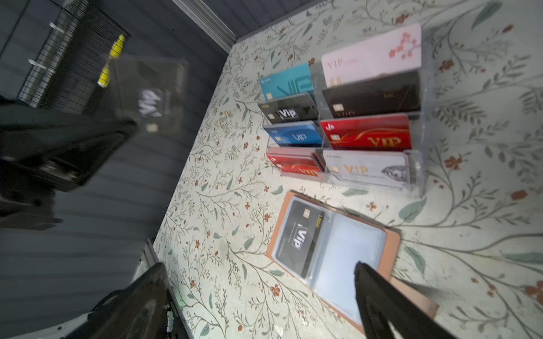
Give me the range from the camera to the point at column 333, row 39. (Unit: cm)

35.9 cm.

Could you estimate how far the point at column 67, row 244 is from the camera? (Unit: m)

0.533 m.

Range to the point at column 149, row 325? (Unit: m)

0.081 m.

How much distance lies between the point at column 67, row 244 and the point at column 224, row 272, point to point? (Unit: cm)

50.0 cm.

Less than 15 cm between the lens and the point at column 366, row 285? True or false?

True.

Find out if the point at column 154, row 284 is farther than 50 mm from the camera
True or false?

True.

